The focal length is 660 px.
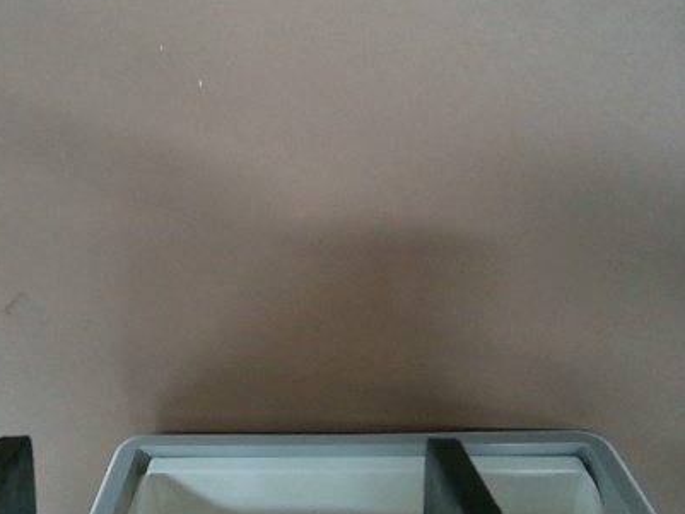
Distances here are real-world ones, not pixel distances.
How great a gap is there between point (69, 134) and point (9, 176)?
4.4 centimetres

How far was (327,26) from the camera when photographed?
12.22 inches

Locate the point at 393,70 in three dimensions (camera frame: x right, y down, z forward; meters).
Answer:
(0.024, -0.090, 0.319)

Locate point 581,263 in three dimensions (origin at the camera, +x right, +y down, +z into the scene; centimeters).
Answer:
(12.4, 0.3, 36.1)

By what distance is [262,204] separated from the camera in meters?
0.347

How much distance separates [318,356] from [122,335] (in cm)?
11.6

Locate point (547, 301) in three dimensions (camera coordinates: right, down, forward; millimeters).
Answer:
(109, 23, 370)

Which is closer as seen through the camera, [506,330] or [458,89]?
[458,89]

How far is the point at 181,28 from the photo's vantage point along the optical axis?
0.310m

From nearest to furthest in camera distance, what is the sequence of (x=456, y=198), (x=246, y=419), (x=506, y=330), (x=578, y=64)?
(x=578, y=64) → (x=456, y=198) → (x=506, y=330) → (x=246, y=419)

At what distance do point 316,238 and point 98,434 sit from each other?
195 millimetres

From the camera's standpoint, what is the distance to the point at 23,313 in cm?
37.5

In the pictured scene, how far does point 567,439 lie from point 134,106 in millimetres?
304

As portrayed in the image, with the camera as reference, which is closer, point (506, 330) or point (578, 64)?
point (578, 64)

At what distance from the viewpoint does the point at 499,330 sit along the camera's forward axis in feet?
1.237

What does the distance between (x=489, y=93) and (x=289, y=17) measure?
0.102m

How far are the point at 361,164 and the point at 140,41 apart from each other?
126 millimetres

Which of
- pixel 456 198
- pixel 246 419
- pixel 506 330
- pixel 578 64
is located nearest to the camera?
pixel 578 64

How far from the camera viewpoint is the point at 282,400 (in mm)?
398

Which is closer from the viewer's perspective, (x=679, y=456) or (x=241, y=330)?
(x=241, y=330)

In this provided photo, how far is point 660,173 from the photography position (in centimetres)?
34.0

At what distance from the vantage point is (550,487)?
1.286ft

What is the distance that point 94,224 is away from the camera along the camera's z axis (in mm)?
352
